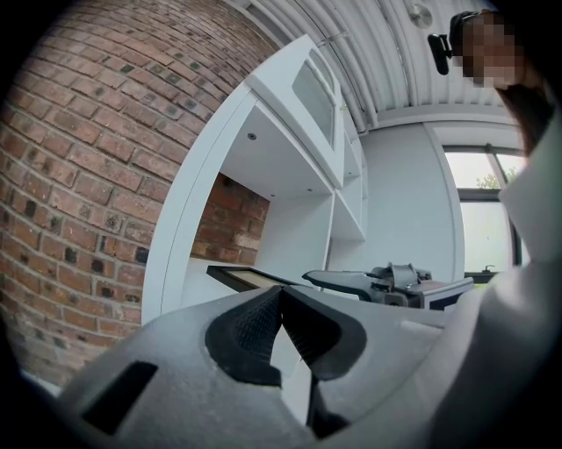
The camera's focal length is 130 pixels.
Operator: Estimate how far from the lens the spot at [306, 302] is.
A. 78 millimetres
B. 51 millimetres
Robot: A
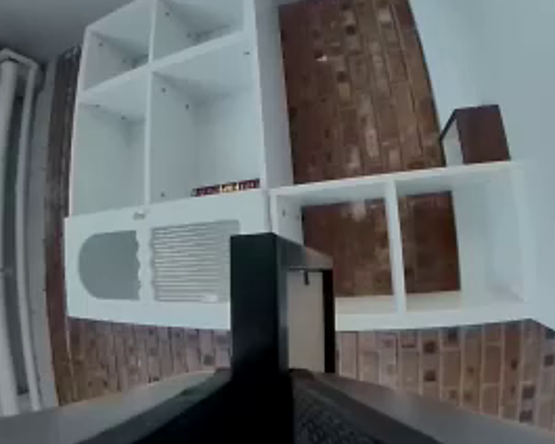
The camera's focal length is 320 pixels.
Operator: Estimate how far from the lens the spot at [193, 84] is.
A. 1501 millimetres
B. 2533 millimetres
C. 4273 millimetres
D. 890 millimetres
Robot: D
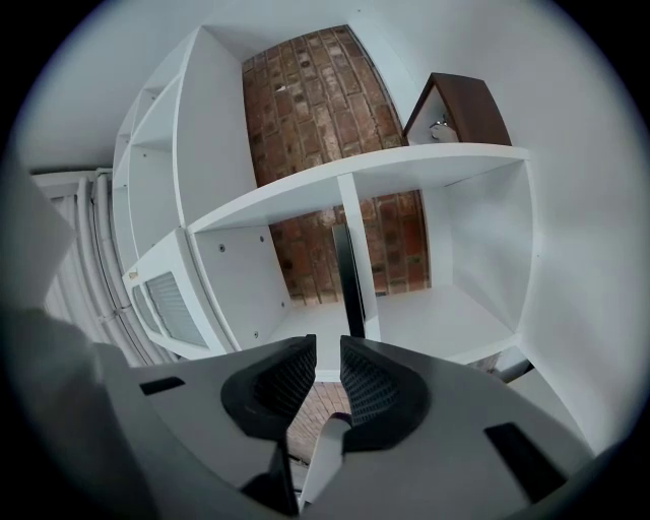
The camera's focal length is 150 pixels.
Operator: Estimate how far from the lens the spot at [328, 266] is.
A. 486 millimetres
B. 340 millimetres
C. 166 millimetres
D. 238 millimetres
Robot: A
